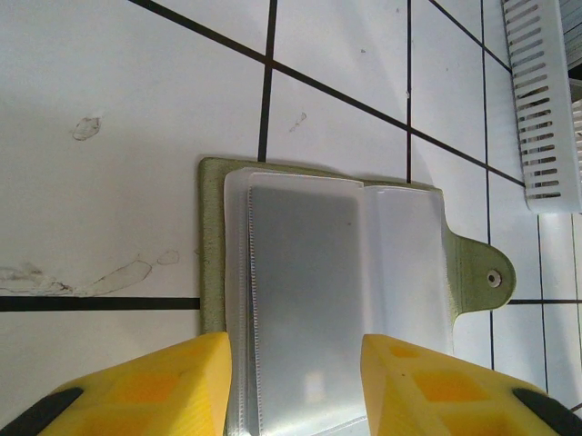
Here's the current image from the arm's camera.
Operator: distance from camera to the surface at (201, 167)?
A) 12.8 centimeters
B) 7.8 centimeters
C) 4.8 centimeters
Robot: A
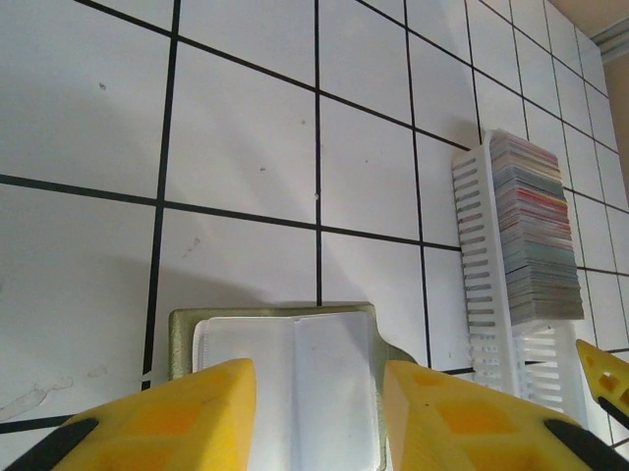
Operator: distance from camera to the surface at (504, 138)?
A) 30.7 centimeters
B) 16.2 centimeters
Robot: A
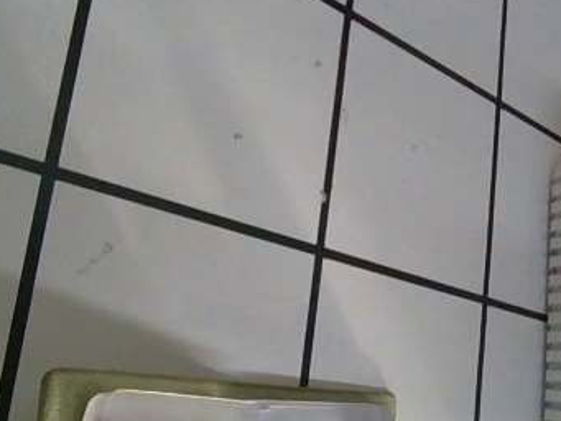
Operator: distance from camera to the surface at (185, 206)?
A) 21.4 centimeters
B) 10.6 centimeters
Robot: A
